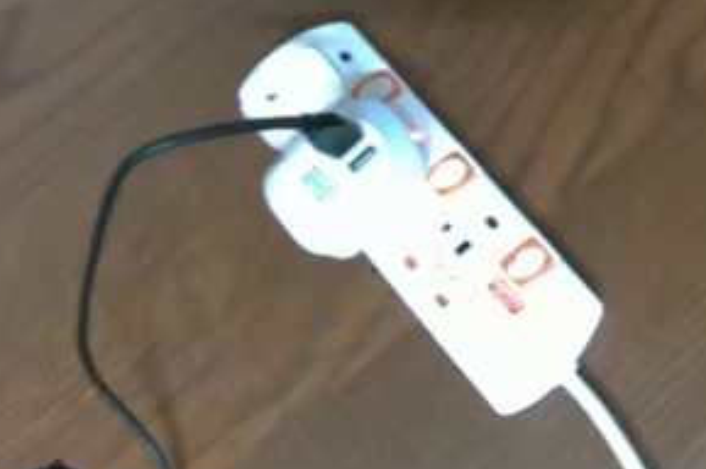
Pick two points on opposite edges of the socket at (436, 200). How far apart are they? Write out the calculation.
Physical size: about 6.8 cm
Opposite edges: (369, 258), (481, 163)
Size in the image = sqrt((481 - 369)^2 + (258 - 163)^2) = 147 px
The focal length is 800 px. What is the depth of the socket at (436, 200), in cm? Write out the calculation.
Distance from the camera = focal length * physical size / size in the image = 800 * 6.8 / 147 = 37.0 cm
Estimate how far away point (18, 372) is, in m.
0.417
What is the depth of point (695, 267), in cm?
36.2
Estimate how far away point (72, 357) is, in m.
0.413
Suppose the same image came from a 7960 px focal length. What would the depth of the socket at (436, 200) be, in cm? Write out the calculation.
Distance from the camera = focal length * physical size / size in the image = 7960 * 6.8 / 147 = 368.2 cm
